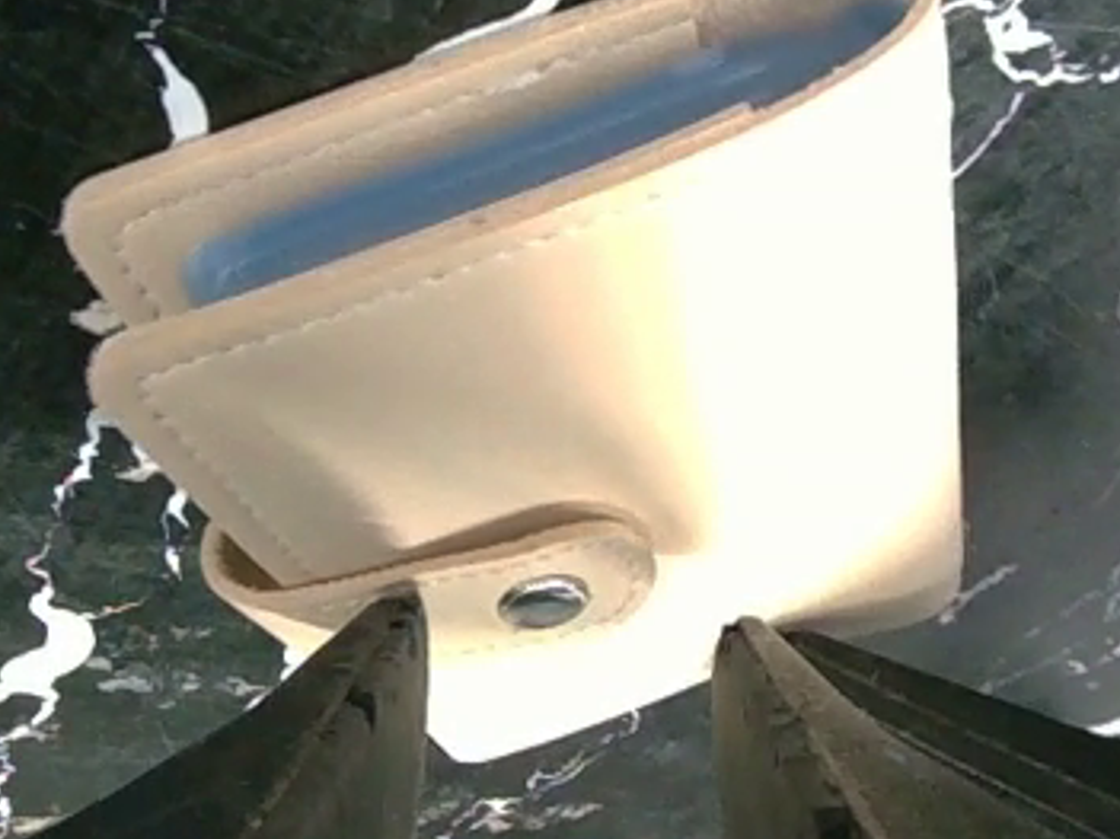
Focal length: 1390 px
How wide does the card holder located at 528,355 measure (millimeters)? 76
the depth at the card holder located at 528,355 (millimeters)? 124
